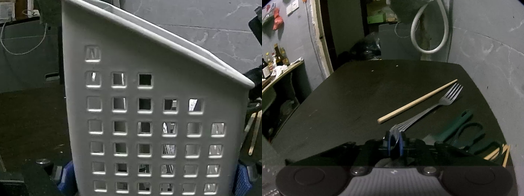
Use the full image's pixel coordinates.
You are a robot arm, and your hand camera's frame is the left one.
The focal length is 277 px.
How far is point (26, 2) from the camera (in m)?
1.72
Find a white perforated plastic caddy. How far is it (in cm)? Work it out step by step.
Location: (152, 119)
Opposite edges: (66, 108), (244, 110)
Apparent size = sqrt((244 - 66)^2 + (110 - 108)^2) = 178 px
Real size ≈ 6.8 cm
Distance from the camera = focal length * real size / apparent size = 277 * 6.8 / 178 = 10.6 cm
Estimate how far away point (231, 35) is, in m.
0.57
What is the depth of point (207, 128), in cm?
10.2
